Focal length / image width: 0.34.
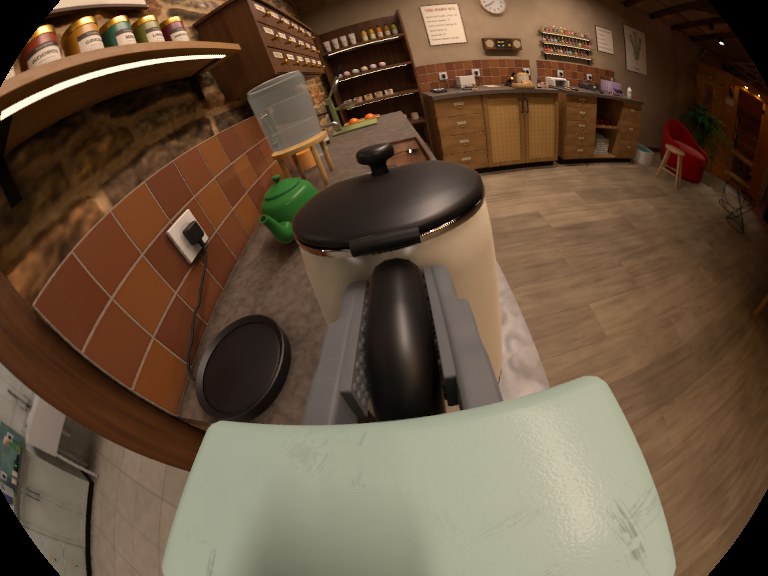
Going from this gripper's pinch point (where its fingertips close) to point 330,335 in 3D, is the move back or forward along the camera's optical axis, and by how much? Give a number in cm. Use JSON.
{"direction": "back", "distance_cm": 4.6}

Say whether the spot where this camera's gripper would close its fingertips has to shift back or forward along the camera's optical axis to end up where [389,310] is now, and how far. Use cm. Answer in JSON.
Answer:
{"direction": "back", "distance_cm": 5.0}

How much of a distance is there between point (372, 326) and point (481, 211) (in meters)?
0.085

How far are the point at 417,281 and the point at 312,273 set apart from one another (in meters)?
0.066

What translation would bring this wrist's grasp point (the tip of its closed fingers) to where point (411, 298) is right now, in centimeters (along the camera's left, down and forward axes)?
(-0.2, 1.3, -4.6)

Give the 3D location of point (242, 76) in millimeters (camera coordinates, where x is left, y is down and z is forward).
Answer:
(444, -664, 542)

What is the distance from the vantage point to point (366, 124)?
4.199ft

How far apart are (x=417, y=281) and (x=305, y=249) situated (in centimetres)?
6.3

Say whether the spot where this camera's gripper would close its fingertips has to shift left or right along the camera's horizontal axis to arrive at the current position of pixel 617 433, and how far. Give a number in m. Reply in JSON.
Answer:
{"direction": "right", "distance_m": 0.028}

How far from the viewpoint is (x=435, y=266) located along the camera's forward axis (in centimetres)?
11.0

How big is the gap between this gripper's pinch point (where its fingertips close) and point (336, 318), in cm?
4.7

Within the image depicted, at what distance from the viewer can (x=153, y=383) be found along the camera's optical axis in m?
0.282

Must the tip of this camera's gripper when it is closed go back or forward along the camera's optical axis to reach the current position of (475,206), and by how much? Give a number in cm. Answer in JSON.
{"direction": "back", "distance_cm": 1.8}

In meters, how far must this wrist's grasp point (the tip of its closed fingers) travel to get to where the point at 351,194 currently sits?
0.049

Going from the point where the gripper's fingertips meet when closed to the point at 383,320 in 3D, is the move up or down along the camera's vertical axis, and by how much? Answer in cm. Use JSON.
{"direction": "down", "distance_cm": 2.0}

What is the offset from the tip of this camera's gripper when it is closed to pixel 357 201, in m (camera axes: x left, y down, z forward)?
(0.020, -0.034, -0.008)

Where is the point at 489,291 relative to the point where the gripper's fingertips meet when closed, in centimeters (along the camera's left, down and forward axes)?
(-5.6, 1.2, 1.2)

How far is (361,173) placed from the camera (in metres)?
0.744

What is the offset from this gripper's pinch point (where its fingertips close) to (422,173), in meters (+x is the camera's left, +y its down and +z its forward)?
(-0.015, -0.055, 0.003)

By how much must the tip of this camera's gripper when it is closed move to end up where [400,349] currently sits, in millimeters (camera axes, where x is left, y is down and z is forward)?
(2, 28, -60)
